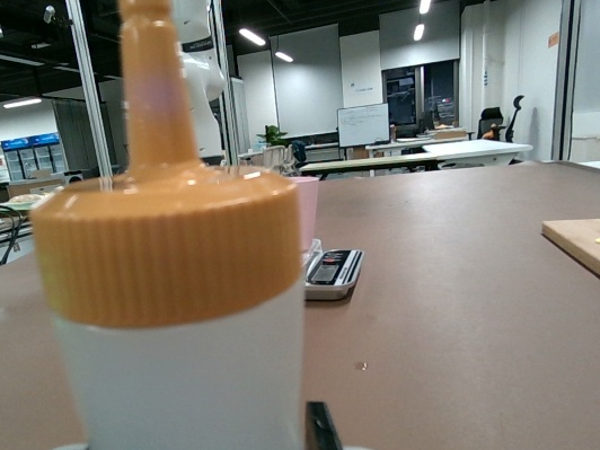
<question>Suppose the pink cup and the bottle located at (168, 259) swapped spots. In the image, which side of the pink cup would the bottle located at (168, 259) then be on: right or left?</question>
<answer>right</answer>
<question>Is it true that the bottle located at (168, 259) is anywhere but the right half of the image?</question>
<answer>yes</answer>
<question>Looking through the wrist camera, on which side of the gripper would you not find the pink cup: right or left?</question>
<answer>left</answer>
